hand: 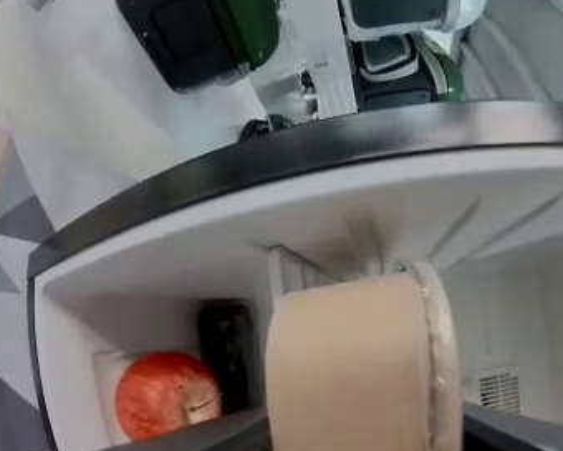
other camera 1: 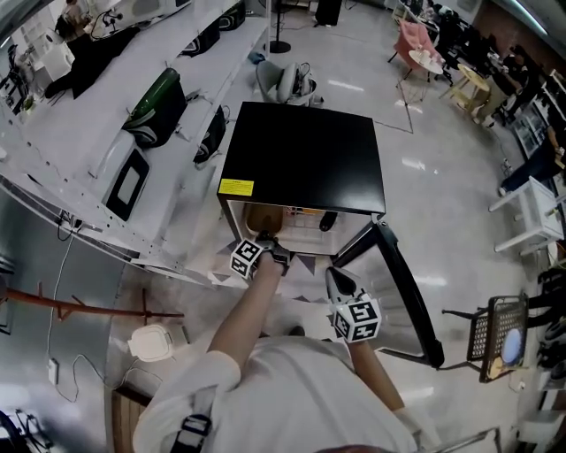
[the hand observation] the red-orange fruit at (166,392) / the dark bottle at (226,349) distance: 9.7cm.
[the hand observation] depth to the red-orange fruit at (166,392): 15.2cm.
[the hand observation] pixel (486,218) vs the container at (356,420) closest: The container at (356,420).
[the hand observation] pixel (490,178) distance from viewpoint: 6.4cm.
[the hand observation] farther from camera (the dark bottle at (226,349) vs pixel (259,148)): The dark bottle at (226,349).
